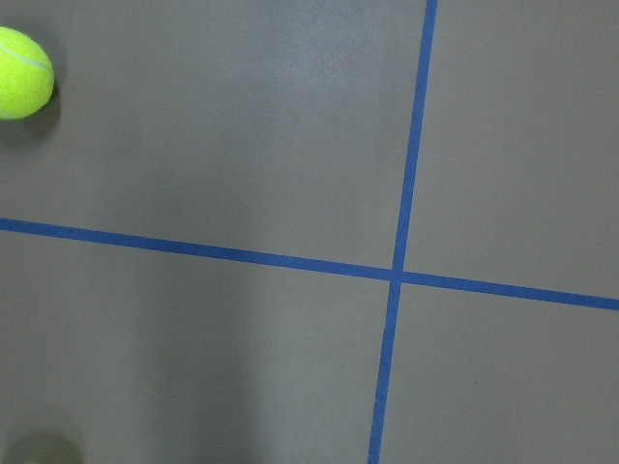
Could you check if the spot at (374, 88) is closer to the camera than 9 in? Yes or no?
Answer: No.
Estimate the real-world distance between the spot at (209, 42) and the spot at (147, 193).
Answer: Best guess: 5.5 in.
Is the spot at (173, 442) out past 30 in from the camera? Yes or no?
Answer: No.
